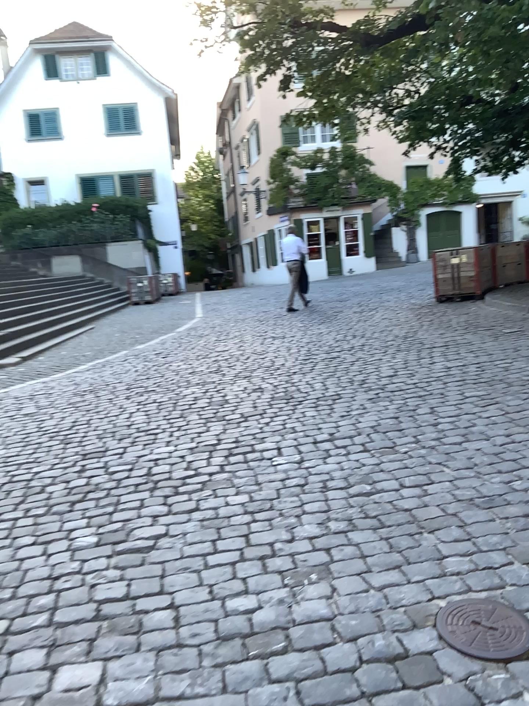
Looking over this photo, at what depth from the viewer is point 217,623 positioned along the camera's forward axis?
82.4 inches

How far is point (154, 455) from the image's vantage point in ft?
13.1

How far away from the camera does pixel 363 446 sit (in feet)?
12.4

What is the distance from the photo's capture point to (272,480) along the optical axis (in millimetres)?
3393

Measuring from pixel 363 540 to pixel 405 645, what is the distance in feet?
2.30

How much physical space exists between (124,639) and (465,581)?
126 centimetres

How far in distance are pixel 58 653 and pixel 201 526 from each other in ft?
3.18

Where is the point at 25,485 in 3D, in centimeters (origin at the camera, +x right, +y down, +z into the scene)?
(-147, 86, 362)

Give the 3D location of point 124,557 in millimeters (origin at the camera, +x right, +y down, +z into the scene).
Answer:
(-623, 947, 2621)

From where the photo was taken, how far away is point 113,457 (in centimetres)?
400

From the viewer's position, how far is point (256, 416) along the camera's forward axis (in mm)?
4688

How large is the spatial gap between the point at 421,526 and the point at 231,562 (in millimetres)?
874

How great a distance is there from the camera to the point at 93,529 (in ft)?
9.57

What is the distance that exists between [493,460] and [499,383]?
1664 millimetres

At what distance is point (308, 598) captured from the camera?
7.18ft

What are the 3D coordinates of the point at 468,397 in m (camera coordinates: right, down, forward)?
(1.60, 0.40, 4.57)

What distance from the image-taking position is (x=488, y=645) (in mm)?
1857
